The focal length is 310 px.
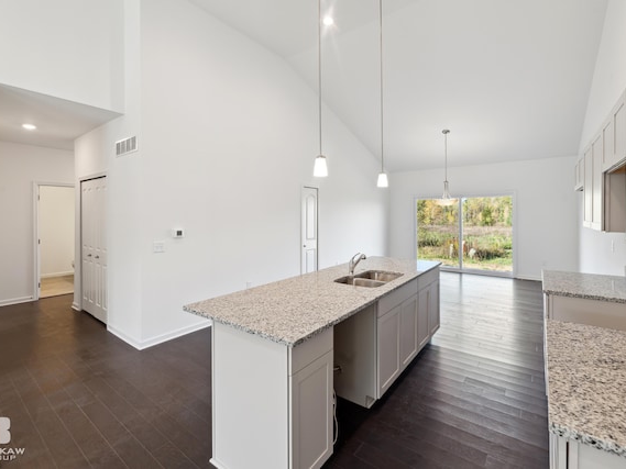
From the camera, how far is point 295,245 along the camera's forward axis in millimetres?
5567

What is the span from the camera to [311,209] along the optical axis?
6006 mm

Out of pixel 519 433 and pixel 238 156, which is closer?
pixel 519 433

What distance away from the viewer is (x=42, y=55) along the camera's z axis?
10.5 feet

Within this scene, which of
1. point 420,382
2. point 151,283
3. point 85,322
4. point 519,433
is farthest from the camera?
point 85,322

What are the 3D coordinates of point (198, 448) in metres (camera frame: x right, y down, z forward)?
(-0.73, 1.38, 2.04)

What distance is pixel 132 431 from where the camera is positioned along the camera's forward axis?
2.21m

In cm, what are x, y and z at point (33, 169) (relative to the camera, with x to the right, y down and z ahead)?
(-474, -110, 545)

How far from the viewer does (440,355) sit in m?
3.31

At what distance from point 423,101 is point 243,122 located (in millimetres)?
3303

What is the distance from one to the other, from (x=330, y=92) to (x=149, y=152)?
3.79m

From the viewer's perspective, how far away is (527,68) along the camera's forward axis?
4.59 metres

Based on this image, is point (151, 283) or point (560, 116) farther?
point (560, 116)

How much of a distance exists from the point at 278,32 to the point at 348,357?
4.50 m

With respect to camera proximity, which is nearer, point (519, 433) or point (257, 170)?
point (519, 433)

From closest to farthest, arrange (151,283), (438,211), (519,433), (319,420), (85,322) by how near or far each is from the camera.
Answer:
(319,420) → (519,433) → (151,283) → (85,322) → (438,211)

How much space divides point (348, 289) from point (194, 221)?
241 centimetres

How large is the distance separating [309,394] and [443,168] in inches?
309

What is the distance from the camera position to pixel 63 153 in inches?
227

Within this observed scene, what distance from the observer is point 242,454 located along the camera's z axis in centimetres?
174

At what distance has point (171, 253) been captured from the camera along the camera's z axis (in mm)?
3776

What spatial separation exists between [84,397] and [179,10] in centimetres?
416

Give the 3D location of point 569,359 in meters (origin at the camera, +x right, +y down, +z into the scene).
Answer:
(1.08, 0.53, 1.30)
